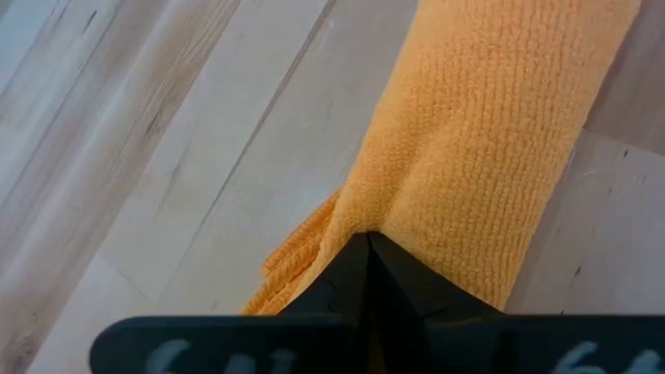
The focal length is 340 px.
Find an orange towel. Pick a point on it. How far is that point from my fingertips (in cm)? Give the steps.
Where the fingertips would meet: pixel (366, 249), depth ≈ 11.0 cm
Orange towel: pixel (504, 61), depth ≈ 9.0 cm
Ahead = object depth - fingertip depth = 9.0 - 11.0 = -2.0 cm
Right of the fingertips ≈ 3.6 cm
Down from the fingertips ≈ -5.4 cm
Straight-line distance = sqrt(ahead^2 + right^2 + down^2) = sqrt((-2.0)^2 + 3.6^2 + (-5.4)^2) = 6.8 cm
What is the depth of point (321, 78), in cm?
13.4
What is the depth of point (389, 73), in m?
0.13
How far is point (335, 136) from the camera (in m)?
0.13
